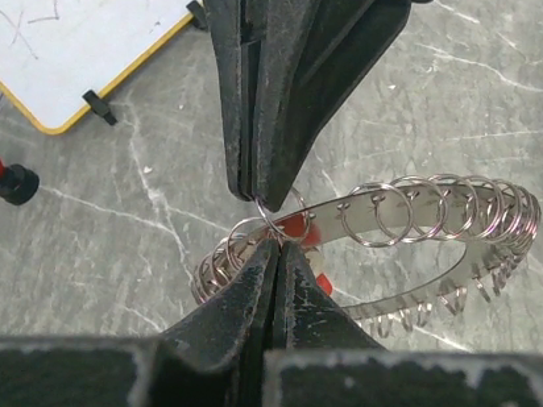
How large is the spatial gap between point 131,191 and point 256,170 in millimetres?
394

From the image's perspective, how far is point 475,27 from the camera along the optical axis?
451 millimetres

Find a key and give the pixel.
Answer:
(265, 215)

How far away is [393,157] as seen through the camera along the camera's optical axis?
16.75 inches

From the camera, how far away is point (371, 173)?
0.427 meters

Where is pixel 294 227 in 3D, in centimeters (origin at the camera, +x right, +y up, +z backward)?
(0.7, -0.7, -15.7)

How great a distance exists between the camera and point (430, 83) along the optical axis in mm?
443

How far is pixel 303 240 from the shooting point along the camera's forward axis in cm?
15.8

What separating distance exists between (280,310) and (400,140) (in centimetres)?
35.9

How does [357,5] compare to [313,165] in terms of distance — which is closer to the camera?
[357,5]

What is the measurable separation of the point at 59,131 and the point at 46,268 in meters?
0.145

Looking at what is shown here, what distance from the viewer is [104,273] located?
487 millimetres

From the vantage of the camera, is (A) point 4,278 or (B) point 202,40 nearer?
(A) point 4,278

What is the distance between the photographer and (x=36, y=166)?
1.926 feet

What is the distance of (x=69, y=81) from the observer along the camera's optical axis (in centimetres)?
55.7

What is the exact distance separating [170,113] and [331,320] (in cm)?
48.3

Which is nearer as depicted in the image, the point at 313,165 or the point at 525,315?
the point at 525,315

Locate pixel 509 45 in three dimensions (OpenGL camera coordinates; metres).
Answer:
(0.206, 0.137, -0.430)
